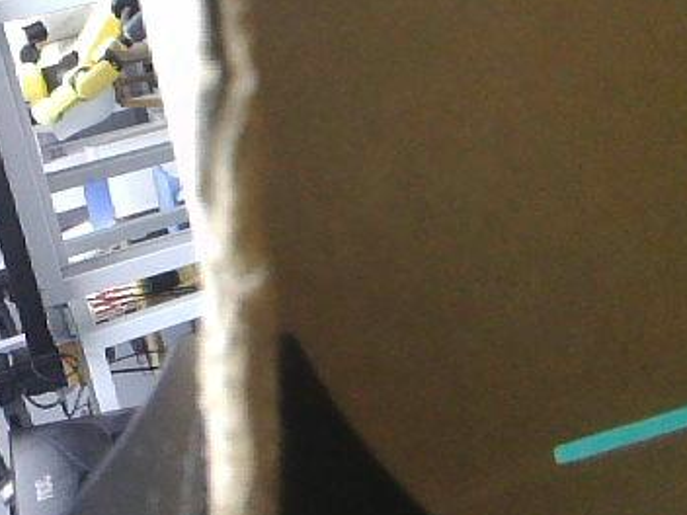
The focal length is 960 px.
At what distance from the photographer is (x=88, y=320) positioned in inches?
63.56

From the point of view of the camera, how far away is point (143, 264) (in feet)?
5.804

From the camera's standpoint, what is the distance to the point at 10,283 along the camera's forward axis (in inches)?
59.22

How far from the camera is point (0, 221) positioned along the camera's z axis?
1.498m

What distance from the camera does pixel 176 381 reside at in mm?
103

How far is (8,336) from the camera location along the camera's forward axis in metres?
1.672
